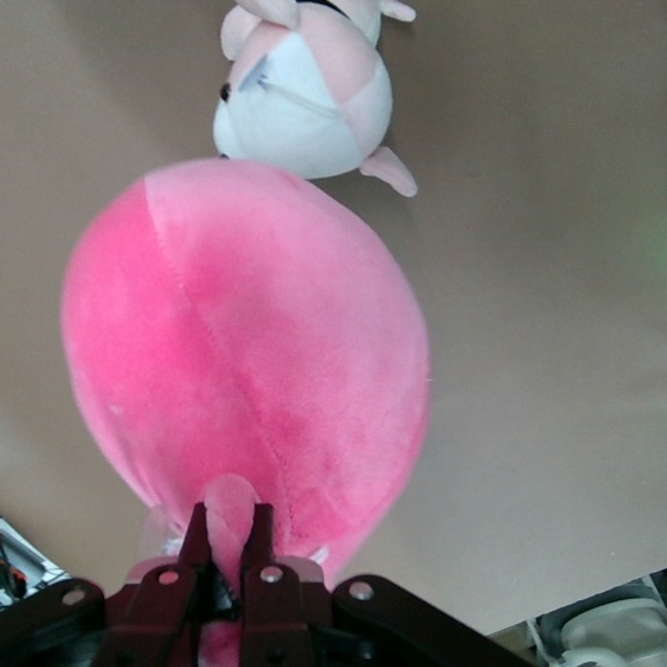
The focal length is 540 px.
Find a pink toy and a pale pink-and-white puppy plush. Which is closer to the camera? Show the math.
Pink toy: pixel (236, 332), depth ≈ 17.3 cm
Pale pink-and-white puppy plush: pixel (306, 97), depth ≈ 30.2 cm
Depths: 17.3 < 30.2
Closer to the camera: pink toy
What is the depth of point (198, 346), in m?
0.169
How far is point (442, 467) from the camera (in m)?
0.756
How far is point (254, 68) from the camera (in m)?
0.301
